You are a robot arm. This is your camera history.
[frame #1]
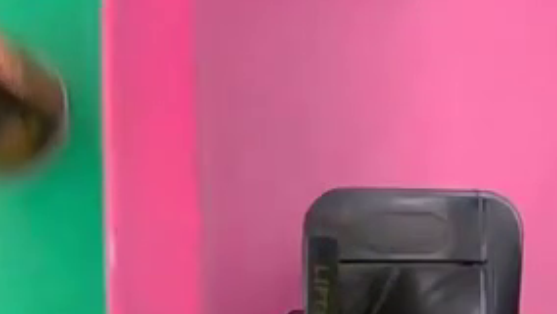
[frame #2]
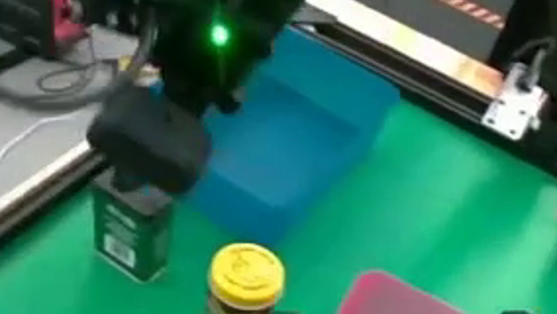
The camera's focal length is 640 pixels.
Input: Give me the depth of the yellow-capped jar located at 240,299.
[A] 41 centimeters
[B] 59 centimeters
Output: [A]
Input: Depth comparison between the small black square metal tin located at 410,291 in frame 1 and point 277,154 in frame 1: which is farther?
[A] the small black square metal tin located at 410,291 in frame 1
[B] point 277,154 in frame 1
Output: [B]
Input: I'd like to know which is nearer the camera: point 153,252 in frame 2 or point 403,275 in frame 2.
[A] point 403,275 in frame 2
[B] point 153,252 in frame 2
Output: [B]
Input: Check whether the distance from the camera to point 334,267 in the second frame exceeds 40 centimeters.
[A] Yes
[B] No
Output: [A]
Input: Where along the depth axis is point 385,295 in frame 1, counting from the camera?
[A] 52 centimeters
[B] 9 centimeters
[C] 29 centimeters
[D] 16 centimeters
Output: [B]
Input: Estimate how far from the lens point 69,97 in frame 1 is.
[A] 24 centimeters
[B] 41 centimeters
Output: [A]
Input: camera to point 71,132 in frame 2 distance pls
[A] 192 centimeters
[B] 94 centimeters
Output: [A]
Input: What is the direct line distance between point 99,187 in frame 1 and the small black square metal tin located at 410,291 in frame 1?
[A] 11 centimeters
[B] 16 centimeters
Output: [B]
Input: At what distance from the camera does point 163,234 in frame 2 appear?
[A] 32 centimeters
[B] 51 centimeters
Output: [B]
